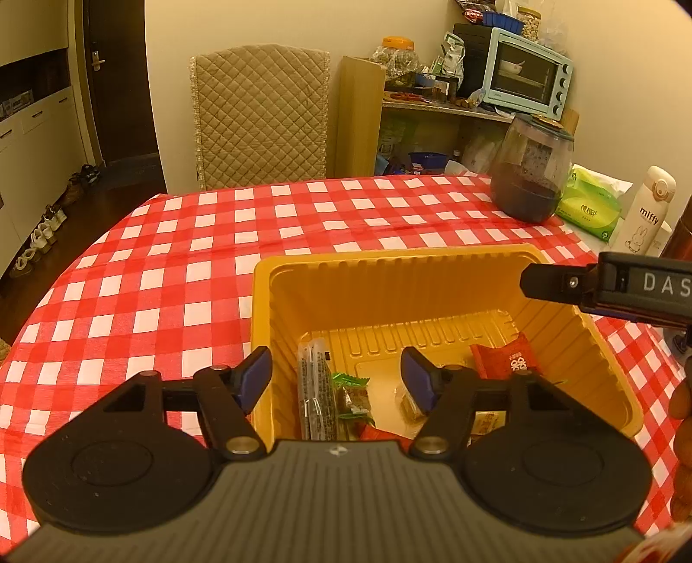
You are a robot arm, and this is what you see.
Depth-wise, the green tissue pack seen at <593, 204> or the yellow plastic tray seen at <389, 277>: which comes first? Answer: The yellow plastic tray
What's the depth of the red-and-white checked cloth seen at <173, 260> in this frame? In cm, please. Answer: 33.6 centimetres
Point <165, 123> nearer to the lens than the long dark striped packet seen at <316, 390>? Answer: Nope
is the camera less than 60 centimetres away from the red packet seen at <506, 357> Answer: Yep
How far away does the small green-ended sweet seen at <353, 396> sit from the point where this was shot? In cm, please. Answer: 21.8 centimetres
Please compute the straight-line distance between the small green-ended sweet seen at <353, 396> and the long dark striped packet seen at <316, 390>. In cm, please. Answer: 3.9 centimetres
